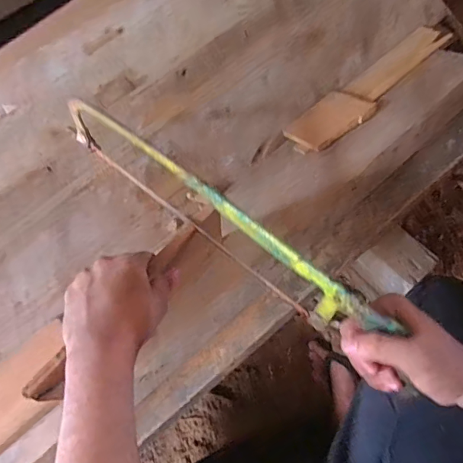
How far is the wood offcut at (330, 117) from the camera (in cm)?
64.6
